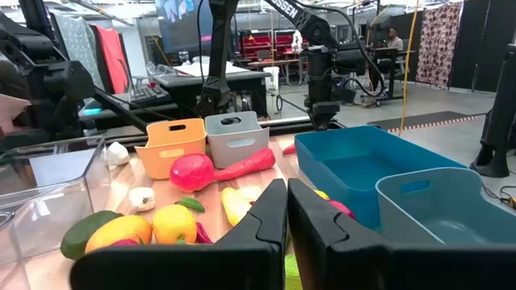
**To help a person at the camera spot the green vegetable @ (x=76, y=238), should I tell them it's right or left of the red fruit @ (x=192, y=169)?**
left

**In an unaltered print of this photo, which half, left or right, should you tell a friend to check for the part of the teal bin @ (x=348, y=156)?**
right

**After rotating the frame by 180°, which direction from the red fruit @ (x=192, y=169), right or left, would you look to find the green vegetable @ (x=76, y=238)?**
right

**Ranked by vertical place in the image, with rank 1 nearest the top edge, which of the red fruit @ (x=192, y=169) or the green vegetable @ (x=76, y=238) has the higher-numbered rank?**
the green vegetable

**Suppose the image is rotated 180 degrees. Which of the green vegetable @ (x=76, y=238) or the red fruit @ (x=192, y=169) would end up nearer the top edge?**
the green vegetable

